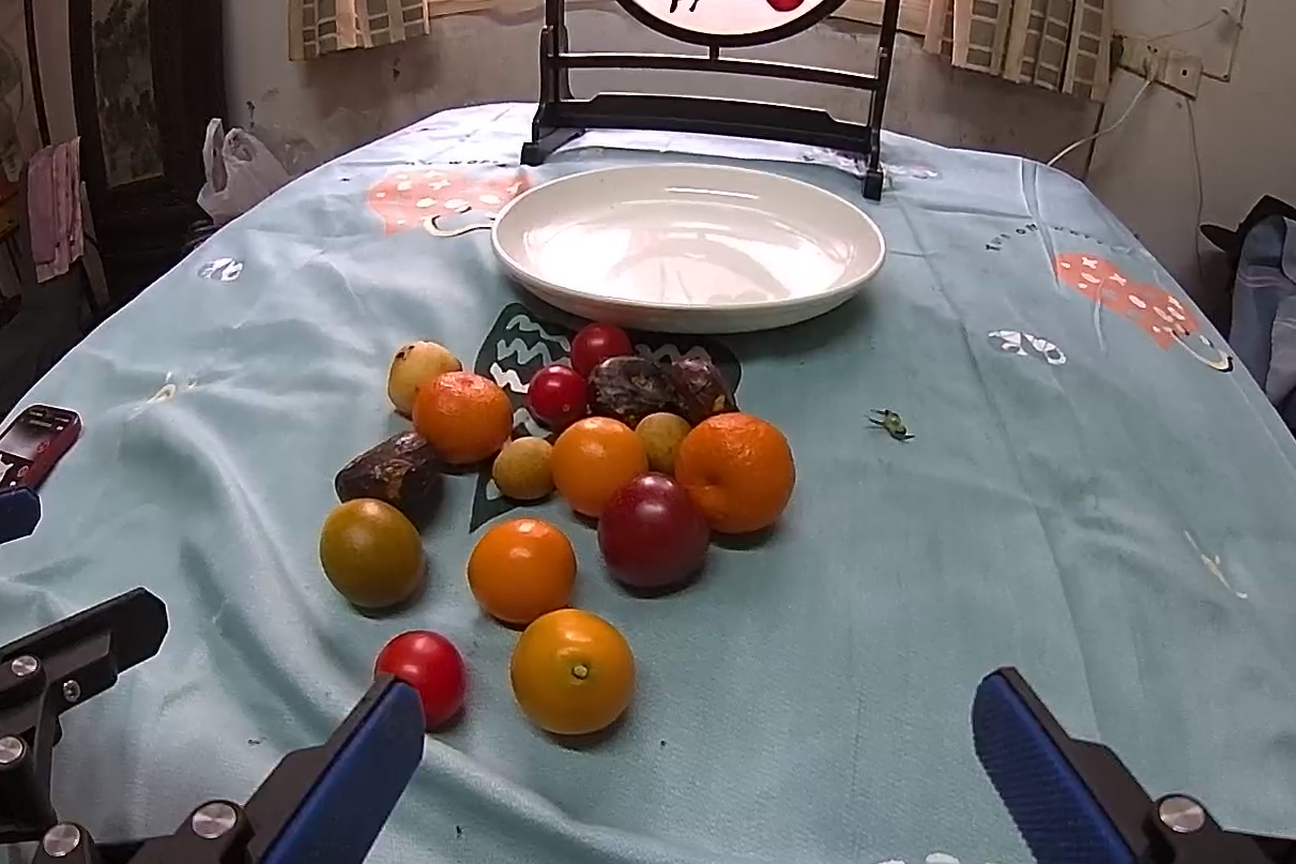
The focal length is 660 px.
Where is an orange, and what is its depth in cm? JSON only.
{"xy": [731, 464], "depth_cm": 23.6}
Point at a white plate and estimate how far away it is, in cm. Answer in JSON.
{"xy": [659, 246], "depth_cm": 43.2}
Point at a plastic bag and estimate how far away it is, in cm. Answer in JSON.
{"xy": [243, 169], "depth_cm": 94.9}
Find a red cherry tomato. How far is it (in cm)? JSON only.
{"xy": [416, 657], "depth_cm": 18.3}
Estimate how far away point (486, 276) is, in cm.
39.3
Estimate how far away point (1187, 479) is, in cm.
28.6
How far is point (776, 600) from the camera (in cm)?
23.2
